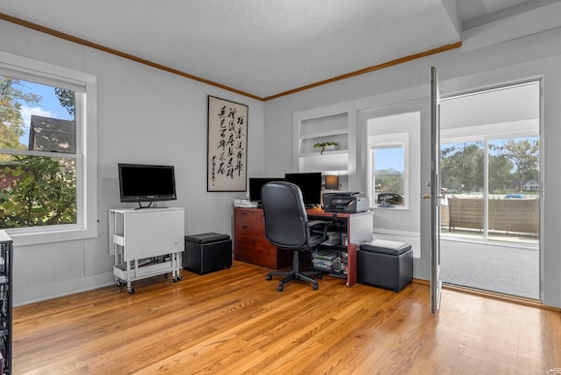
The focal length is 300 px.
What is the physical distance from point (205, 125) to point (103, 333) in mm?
2685

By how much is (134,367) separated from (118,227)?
1812 millimetres

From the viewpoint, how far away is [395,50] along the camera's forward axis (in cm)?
311

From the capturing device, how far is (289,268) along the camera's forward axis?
150 inches

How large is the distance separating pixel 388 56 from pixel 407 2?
963 millimetres

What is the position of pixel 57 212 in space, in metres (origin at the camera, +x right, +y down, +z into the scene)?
(-2.16, 0.24, 2.97)

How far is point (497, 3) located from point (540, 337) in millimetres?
2747

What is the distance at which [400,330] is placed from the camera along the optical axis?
2089mm

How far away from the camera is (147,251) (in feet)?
9.99

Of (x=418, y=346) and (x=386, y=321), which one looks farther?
(x=386, y=321)

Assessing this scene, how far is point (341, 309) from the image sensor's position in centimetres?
247

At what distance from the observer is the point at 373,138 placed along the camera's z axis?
3.97m

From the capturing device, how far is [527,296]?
2.68 meters

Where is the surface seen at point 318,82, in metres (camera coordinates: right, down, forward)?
(0.53, -1.42, 4.06)

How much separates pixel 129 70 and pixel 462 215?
614cm

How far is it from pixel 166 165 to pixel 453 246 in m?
4.75

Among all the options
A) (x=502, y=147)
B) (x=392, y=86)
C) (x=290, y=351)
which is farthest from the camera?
(x=502, y=147)

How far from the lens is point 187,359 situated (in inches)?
70.3

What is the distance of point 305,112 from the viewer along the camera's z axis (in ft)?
13.9

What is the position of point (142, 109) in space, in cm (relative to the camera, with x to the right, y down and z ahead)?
(-156, -89, 345)

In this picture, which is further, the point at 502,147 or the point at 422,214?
the point at 502,147

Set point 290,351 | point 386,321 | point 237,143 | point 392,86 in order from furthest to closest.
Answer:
1. point 237,143
2. point 392,86
3. point 386,321
4. point 290,351

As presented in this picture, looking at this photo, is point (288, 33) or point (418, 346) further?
point (288, 33)
